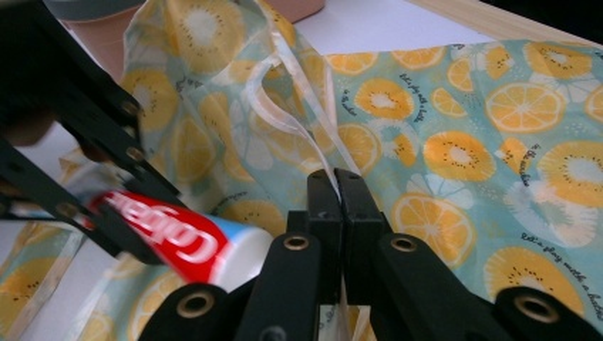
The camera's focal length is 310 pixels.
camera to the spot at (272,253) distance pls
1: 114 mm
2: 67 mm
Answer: 2
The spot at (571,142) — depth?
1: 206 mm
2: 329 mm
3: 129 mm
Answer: 1
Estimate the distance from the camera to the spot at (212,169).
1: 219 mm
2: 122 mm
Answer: 1
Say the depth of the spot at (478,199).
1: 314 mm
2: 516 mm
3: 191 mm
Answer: 3
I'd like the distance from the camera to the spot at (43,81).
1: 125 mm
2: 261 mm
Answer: 1
